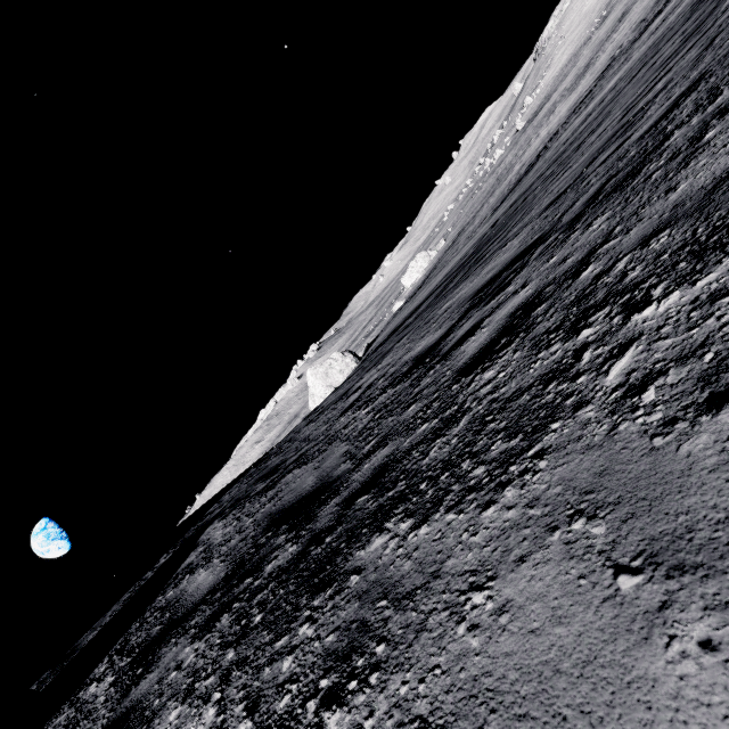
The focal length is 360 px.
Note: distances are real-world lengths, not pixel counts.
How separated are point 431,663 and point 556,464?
0.69m

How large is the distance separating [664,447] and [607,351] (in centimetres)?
67

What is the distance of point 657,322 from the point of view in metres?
1.38

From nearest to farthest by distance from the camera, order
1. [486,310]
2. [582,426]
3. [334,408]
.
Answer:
[582,426]
[486,310]
[334,408]

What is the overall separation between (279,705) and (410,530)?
2.49 feet

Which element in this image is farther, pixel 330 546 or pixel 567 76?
pixel 567 76

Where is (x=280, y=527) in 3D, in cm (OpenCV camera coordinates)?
(-83, 162, 360)

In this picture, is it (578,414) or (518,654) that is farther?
(578,414)

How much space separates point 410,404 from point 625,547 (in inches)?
108

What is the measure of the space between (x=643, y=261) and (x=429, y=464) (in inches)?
60.1

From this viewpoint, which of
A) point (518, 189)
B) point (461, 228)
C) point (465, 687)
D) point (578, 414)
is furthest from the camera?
point (461, 228)

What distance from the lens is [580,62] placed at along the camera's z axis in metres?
50.6

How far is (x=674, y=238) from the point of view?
1777mm

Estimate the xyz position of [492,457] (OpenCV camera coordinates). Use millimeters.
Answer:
(551, 399, 1566)

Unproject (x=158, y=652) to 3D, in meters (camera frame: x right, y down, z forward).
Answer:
(-1.83, 2.56, 3.24)

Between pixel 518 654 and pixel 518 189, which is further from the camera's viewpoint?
pixel 518 189

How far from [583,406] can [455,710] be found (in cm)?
103

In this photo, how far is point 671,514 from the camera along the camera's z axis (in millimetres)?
784

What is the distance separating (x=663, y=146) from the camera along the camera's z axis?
10.7 ft

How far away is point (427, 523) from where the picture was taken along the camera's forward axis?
1.53 m

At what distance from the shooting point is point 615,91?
14258 millimetres

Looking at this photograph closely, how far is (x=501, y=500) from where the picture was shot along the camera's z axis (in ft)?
4.17

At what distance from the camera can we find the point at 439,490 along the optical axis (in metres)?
1.69
